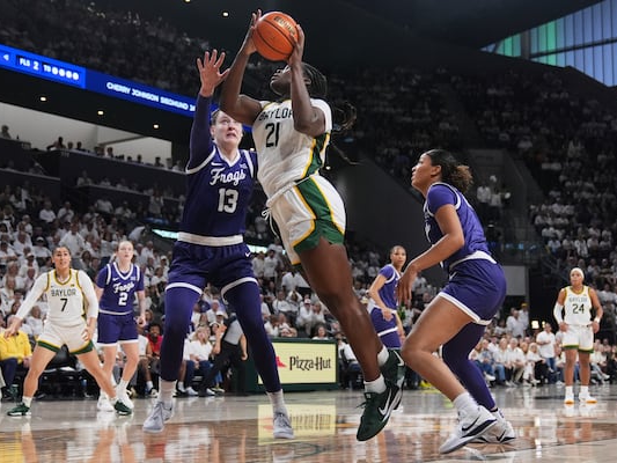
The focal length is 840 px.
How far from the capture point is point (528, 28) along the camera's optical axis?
35106 millimetres

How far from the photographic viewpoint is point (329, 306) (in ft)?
15.5

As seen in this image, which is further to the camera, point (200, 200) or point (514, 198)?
point (514, 198)

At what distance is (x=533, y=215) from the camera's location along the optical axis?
2734cm

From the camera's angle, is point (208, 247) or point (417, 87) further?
point (417, 87)

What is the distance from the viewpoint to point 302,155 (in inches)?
191

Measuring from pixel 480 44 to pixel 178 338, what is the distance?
32.4 meters

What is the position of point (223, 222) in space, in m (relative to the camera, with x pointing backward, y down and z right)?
(-5.72, -0.06, -0.58)

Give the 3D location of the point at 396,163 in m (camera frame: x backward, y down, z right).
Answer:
(-29.67, -2.40, 3.12)

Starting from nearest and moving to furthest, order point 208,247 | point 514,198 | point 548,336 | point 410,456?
point 410,456 → point 208,247 → point 548,336 → point 514,198

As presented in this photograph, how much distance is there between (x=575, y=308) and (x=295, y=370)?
5.73m

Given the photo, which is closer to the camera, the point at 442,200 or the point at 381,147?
the point at 442,200

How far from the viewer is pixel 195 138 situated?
5665mm

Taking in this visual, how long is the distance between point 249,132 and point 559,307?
15436 mm

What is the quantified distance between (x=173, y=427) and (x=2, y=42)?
17167mm

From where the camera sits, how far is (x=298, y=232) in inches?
185

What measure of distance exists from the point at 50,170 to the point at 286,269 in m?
7.90

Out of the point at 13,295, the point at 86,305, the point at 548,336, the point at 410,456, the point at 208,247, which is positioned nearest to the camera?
the point at 410,456

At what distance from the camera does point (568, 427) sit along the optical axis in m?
6.46

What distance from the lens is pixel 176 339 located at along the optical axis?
5.37 m

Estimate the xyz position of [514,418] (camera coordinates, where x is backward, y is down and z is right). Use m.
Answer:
(-7.77, 1.73, 1.91)

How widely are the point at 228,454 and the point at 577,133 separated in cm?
2936

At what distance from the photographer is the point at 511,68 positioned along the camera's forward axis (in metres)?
33.9
